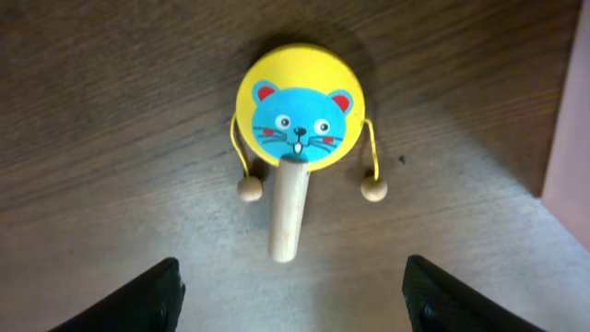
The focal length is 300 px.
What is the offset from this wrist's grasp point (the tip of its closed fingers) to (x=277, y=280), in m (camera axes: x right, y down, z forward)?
(-0.011, 0.040, 0.097)

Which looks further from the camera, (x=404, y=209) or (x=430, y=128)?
(x=404, y=209)

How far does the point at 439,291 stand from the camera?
0.073m

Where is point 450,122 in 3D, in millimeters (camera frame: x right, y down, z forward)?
(65, -19, 124)

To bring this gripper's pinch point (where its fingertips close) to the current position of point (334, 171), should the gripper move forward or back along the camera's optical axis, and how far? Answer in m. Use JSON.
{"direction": "forward", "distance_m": 0.047}

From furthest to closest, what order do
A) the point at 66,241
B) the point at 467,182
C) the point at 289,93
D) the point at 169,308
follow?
the point at 66,241 > the point at 467,182 > the point at 289,93 > the point at 169,308

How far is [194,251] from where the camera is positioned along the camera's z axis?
0.181 meters

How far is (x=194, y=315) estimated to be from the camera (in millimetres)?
224

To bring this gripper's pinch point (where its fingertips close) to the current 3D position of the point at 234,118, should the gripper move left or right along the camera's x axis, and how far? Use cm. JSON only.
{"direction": "left", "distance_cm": 2.5}

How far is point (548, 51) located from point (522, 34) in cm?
1.2

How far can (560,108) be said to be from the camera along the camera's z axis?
11.7 cm

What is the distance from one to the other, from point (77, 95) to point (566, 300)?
0.962 feet

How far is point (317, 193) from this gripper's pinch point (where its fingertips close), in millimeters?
60

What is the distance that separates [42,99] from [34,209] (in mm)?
78

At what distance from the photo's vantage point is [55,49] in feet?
0.386

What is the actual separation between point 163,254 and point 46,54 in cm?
12.1

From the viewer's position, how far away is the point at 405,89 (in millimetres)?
118

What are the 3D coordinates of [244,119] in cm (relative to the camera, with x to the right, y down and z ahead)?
(-2.0, -1.9, 11.9)

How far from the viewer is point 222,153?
0.140m

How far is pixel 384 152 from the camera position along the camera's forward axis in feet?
0.442

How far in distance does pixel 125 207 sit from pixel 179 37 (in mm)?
100

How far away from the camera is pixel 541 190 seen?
0.140 m

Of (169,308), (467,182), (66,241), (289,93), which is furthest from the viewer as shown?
(66,241)

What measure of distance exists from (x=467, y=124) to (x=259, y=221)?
111mm

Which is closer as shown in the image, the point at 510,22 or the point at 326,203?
the point at 510,22

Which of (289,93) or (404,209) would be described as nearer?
(289,93)

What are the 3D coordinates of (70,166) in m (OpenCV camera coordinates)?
(-0.114, 0.000, 0.150)
